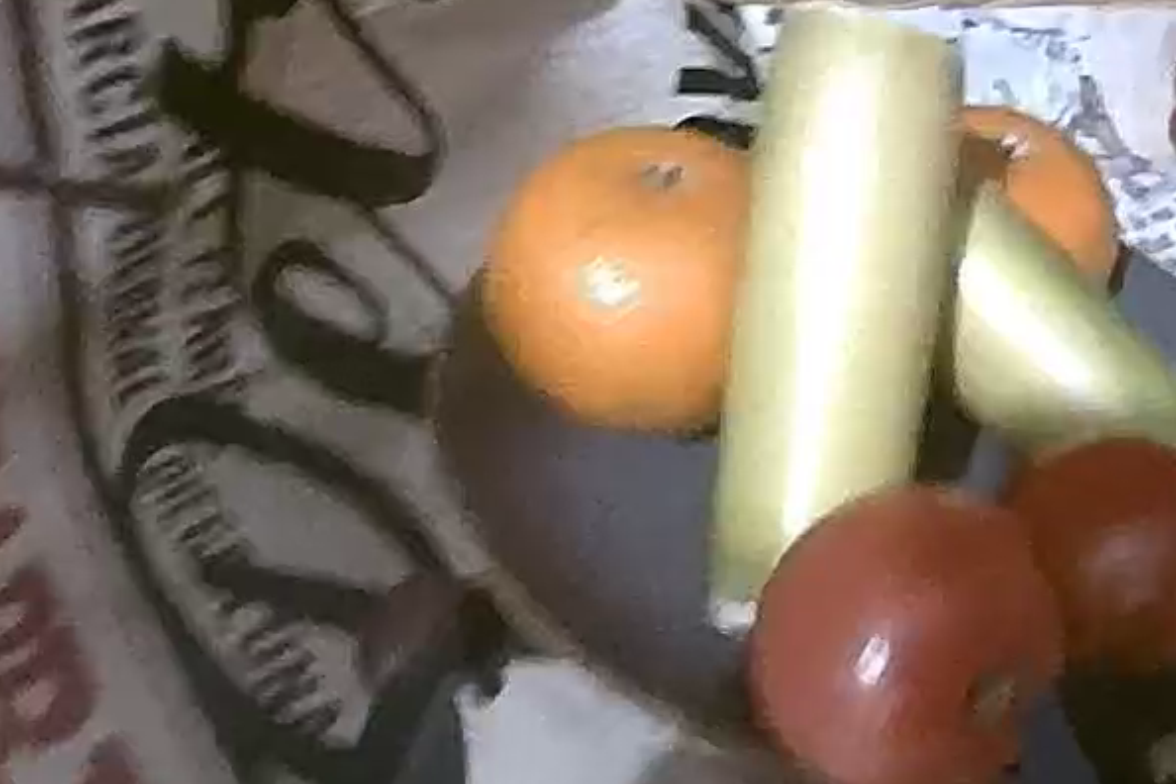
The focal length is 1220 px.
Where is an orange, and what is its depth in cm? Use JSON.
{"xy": [610, 270], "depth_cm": 23.0}
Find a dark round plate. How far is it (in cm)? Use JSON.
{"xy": [588, 519], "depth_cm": 23.6}
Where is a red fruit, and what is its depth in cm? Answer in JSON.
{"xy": [907, 636], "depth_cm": 16.4}
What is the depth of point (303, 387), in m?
0.26
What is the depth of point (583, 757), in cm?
20.8
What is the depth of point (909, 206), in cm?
20.9
